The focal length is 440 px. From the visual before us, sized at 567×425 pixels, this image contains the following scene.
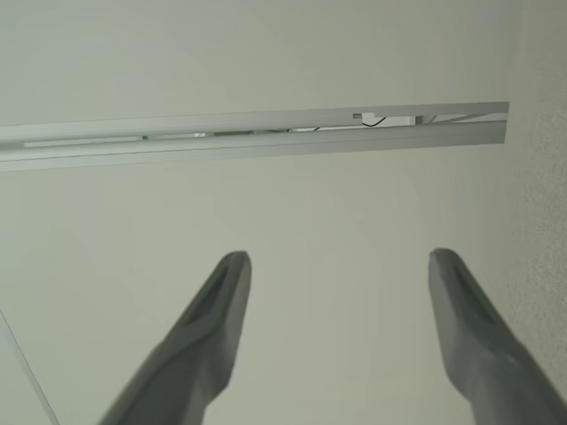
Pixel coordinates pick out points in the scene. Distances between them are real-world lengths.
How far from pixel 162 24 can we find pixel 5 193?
371 mm

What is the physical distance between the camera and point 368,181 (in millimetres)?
680

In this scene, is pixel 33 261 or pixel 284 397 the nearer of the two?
pixel 33 261

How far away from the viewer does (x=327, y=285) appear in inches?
29.79

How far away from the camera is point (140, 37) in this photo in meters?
0.624

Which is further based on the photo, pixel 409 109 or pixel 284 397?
pixel 284 397

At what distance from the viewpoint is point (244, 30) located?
24.06 inches

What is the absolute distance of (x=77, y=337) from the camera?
0.842 meters

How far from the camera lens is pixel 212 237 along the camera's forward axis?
735 mm

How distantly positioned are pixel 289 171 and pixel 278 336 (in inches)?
12.56

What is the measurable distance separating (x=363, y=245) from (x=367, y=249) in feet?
0.036

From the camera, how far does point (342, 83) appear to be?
0.627m

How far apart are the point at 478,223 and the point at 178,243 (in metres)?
0.499

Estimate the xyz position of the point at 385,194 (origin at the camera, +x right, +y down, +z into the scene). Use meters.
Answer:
(0.163, -0.030, 0.689)

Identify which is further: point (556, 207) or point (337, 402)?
point (337, 402)

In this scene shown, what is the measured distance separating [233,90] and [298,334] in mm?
441

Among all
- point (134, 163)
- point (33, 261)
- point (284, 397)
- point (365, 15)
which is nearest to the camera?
point (365, 15)

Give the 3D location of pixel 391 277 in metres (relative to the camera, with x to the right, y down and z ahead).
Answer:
(0.190, 0.114, 0.755)

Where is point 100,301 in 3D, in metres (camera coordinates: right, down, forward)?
(-0.317, 0.156, 0.803)

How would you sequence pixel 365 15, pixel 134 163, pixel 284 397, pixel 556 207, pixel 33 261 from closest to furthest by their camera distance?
pixel 556 207, pixel 365 15, pixel 134 163, pixel 33 261, pixel 284 397

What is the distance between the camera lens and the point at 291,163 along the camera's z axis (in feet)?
2.213

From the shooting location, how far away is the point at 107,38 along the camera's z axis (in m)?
0.629

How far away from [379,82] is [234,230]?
32.4 cm
